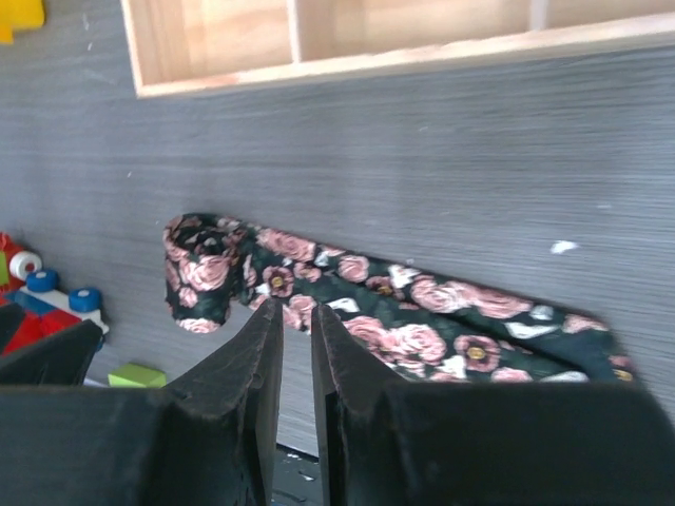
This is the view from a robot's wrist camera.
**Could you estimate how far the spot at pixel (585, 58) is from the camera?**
22.0 centimeters

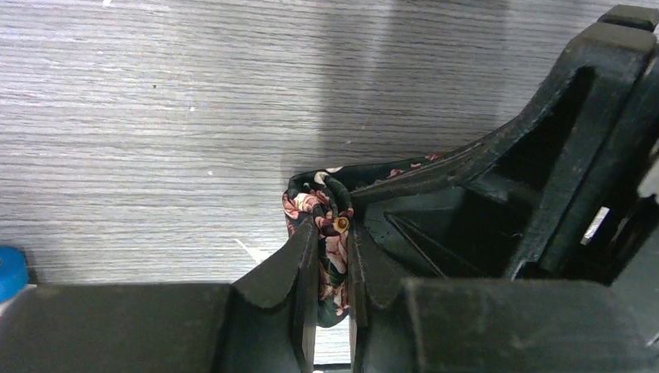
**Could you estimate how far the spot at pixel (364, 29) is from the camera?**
13.9 centimeters

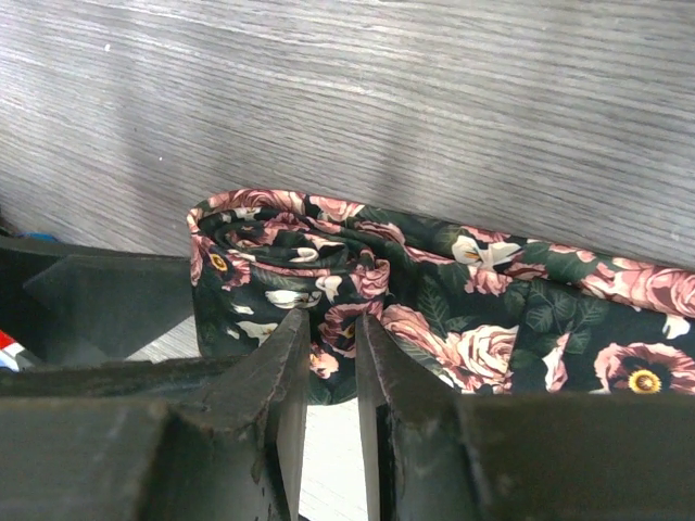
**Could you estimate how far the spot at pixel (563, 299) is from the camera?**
12.2 centimeters

